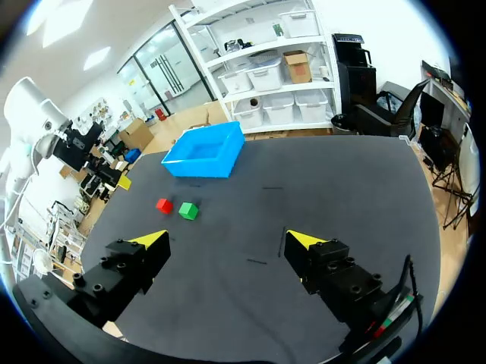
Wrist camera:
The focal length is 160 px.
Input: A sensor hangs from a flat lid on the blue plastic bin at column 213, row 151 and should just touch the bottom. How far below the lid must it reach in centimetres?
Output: 6.9 cm.
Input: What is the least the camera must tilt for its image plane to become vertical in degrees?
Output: 46 deg.
